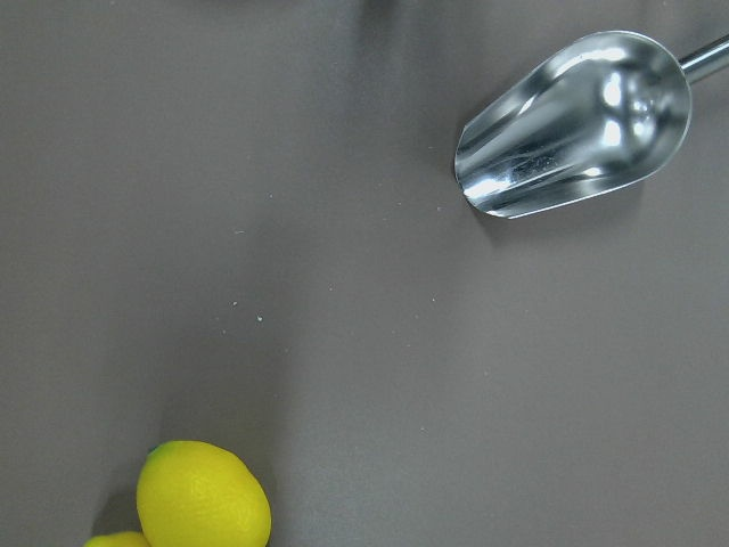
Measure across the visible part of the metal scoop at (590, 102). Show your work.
Real size ≈ 9.5 cm
Opposite edges: (565, 48), (628, 184)
Size in pixels = √((628 − 565)² + (184 − 48)²) = 150 px
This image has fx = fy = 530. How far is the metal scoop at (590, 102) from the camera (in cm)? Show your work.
Distance from the camera = focal length × real size / size in pixels = 530 × 9.5 / 150 = 33.6 cm
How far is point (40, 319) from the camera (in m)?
0.344
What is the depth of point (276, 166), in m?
0.355
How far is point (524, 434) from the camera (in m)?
0.355
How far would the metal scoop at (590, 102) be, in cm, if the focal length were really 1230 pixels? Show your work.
Distance from the camera = focal length × real size / size in pixels = 1230 × 9.5 / 150 = 77.9 cm
